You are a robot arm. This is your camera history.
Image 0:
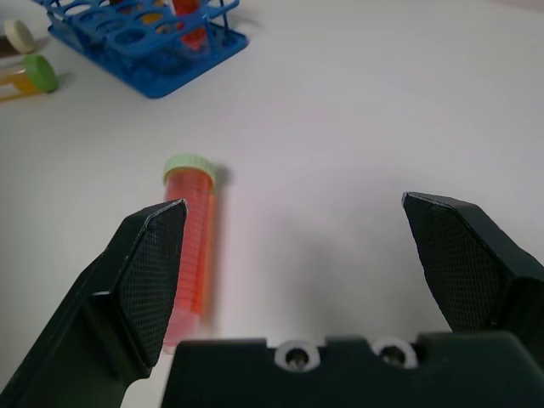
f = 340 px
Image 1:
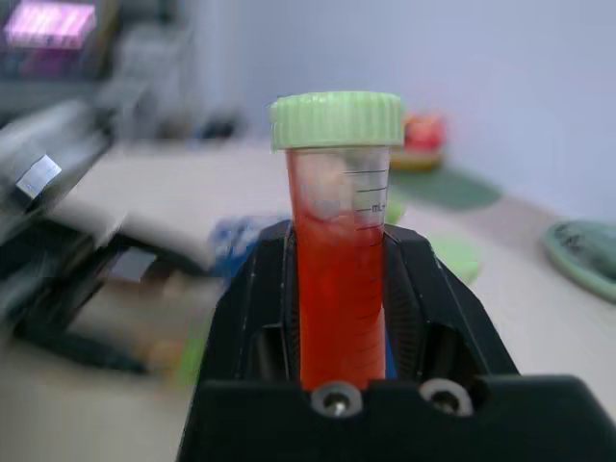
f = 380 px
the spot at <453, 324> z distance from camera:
6.6 centimeters
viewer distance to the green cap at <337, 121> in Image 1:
8.0 centimeters
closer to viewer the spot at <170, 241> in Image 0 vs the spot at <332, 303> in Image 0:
The spot at <170, 241> in Image 0
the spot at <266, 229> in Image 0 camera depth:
19.9 centimeters
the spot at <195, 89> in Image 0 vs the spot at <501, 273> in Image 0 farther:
The spot at <195, 89> in Image 0
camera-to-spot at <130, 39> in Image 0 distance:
29.6 centimeters
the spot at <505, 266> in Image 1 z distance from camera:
43.8 centimeters
